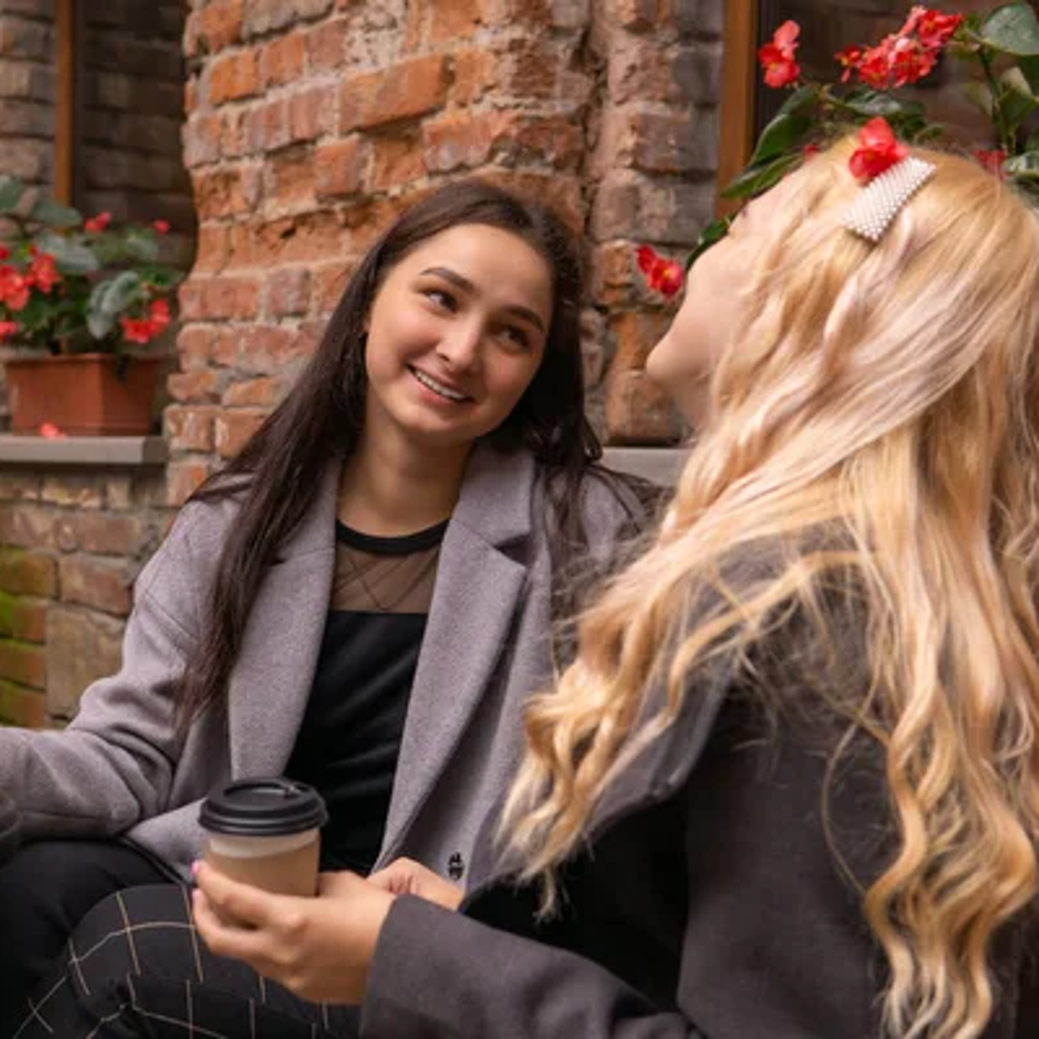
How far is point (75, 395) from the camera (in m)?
3.691
